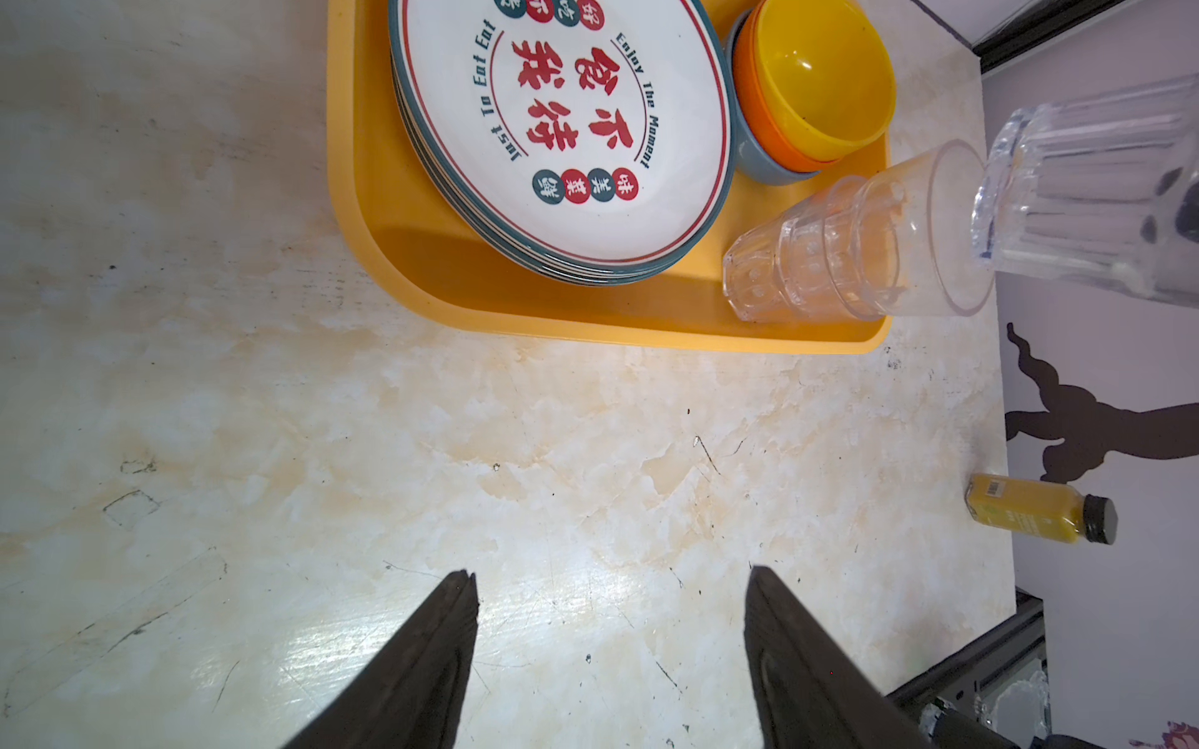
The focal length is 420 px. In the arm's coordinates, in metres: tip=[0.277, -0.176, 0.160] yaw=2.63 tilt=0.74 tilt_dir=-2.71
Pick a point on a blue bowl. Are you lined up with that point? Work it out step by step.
Blue bowl: at (759, 167)
Going straight down, the gripper lands at: (468, 487)
Error right in the picture ≈ 0.188 m
Error up in the picture ≈ 0.198 m
Picture right, in the arm's axes = (cos(yaw), sin(yaw)) = (cos(2.63), sin(2.63)) = (-0.872, 0.490)
Picture up, in the arm's axes = (-sin(yaw), cos(yaw)) = (-0.490, -0.872)
Move = error right · picture right + error up · picture up = 0.188 · (-0.872, 0.490) + 0.198 · (-0.490, -0.872) = (-0.261, -0.081) m
New position = tip + move = (0.277, -0.176) + (-0.261, -0.081) = (0.016, -0.257) m
Length of the move = √((-0.261)² + (-0.081)²) = 0.273 m
Lined up (within 0.02 m)? 0.273 ≥ 0.02, so no
